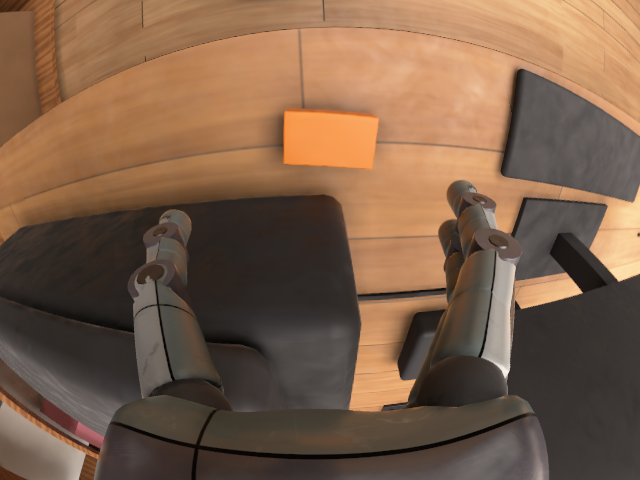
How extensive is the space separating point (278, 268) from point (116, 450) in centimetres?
18.0

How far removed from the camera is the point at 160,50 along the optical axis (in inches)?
29.12

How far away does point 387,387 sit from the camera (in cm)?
67.1

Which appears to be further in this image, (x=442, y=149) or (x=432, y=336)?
(x=432, y=336)

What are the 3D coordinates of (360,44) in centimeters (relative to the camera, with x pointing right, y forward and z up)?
(4.5, 23.2, 21.6)

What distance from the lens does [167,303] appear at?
0.220ft

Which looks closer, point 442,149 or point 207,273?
point 207,273

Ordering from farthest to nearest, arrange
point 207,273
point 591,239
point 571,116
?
1. point 591,239
2. point 571,116
3. point 207,273

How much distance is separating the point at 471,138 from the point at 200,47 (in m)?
0.356

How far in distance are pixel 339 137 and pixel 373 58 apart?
105mm

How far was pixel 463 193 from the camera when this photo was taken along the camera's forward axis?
0.105 meters

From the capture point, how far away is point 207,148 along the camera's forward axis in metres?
0.298

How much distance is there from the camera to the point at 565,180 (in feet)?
0.958

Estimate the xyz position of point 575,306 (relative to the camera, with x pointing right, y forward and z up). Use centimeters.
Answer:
(31.8, 20.8, -8.3)

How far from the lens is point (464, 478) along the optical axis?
1.9cm

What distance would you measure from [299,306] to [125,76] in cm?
36.1

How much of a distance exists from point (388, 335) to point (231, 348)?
17.33 inches

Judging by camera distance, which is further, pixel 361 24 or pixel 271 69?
pixel 361 24

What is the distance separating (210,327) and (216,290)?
3.0 cm

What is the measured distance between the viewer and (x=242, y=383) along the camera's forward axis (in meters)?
0.124

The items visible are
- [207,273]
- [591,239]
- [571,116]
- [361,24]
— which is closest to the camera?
[207,273]

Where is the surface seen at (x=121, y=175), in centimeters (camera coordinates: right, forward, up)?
(-30.1, 31.0, 9.8)

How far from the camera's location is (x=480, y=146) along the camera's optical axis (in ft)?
0.964
